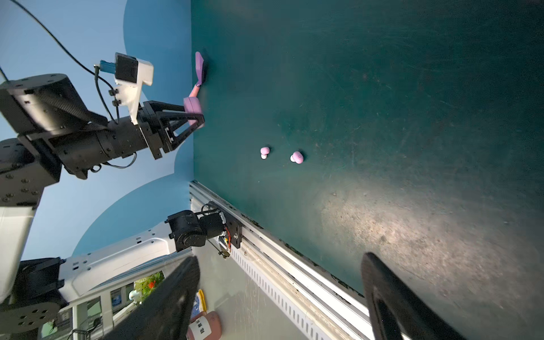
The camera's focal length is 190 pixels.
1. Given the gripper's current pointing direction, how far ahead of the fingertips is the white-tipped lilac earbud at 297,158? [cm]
The white-tipped lilac earbud at 297,158: 23.2 cm.
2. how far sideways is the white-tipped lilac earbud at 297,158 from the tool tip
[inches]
Approximately 1.8 in right.
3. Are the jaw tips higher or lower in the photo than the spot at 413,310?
The jaw tips are higher in the photo.
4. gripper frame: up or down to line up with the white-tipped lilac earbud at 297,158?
You'd move down.
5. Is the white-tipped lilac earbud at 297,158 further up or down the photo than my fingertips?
The white-tipped lilac earbud at 297,158 is further up in the photo.
